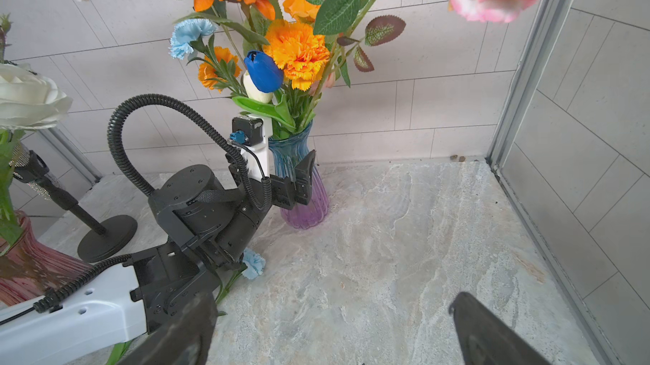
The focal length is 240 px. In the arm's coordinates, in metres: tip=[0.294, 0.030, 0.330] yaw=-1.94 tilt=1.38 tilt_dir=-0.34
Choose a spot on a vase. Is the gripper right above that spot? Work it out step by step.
Vase: at (305, 211)
Spot straight below the gripper: below the image
Gap right in the image ≈ -0.104 m
Gap up in the image ≈ 0.290 m
Image right, in the arm's axes = (cos(yaw), sin(yaw)) = (cos(-1.94), sin(-1.94)) = (-0.361, -0.933)
Image up, in the arm's axes = (-sin(yaw), cos(yaw)) = (0.933, -0.361)
Move = gap right * image right + gap up * image up = -0.104 * (-0.361, -0.933) + 0.290 * (0.933, -0.361) = (0.308, -0.008) m
New position = tip + move = (0.294, 0.030) + (0.308, -0.008) = (0.602, 0.022) m
Distance to move = sqrt(0.308^2 + (-0.008)^2) = 0.308 m
Lined up (within 0.02 m)? 0.308 >= 0.02, so no
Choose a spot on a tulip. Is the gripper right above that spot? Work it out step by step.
Tulip: at (264, 72)
Spot straight below the gripper: below the image
Gap right in the image ≈ -0.080 m
Gap up in the image ≈ 0.222 m
Image right, in the arm's axes = (cos(yaw), sin(yaw)) = (cos(-1.94), sin(-1.94)) = (-0.361, -0.933)
Image up, in the arm's axes = (-sin(yaw), cos(yaw)) = (0.933, -0.361)
Move = gap right * image right + gap up * image up = -0.080 * (-0.361, -0.933) + 0.222 * (0.933, -0.361) = (0.236, -0.006) m
New position = tip + move = (0.294, 0.030) + (0.236, -0.006) = (0.530, 0.024) m
Distance to move = sqrt(0.236^2 + (-0.006)^2) = 0.236 m
Lined up (within 0.02 m)? 0.236 >= 0.02, so no
